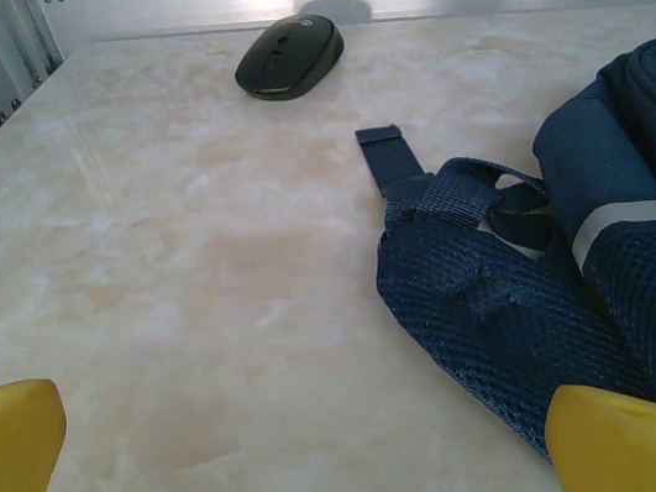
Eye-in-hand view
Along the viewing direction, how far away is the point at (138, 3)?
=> 42.2 centimeters
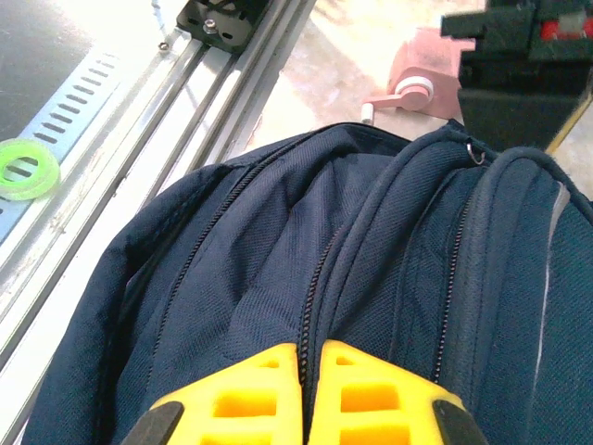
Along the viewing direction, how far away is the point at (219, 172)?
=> 17.4 centimeters
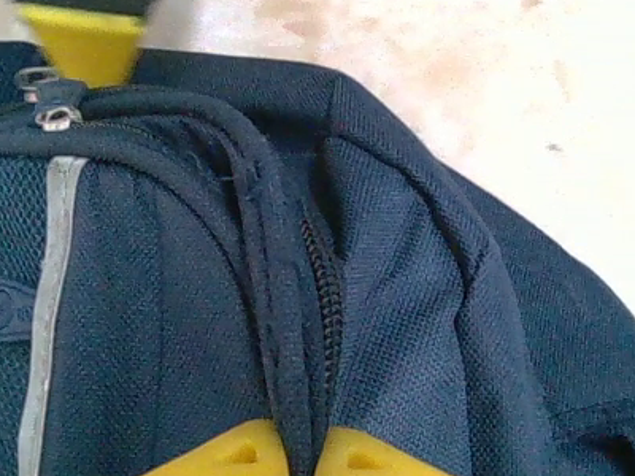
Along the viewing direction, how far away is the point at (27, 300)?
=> 14.3 centimeters
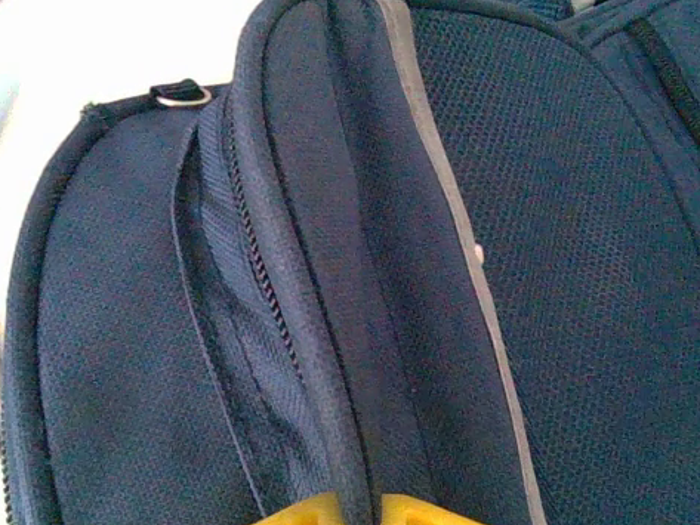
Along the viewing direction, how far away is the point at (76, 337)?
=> 12.1 centimeters
